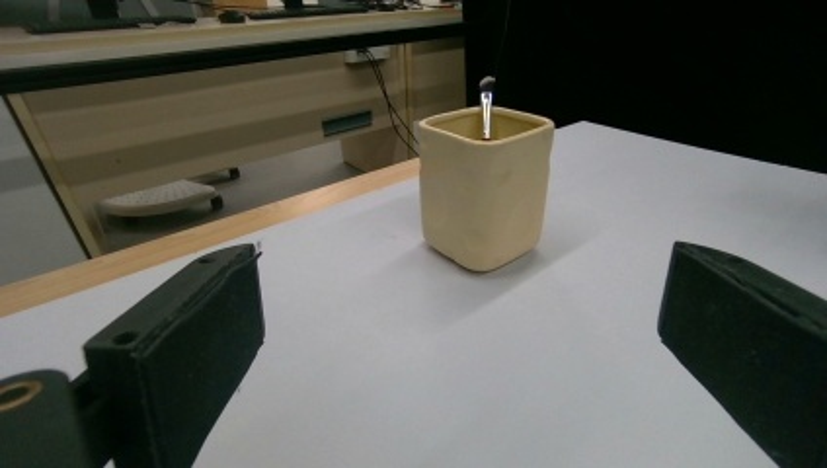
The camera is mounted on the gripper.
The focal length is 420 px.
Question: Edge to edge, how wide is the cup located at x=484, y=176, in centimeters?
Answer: 10 cm.

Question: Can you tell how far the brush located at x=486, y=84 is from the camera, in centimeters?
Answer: 35 cm.

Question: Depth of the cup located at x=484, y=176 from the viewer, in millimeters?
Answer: 286 mm.

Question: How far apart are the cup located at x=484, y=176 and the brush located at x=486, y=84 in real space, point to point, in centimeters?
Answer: 11 cm.

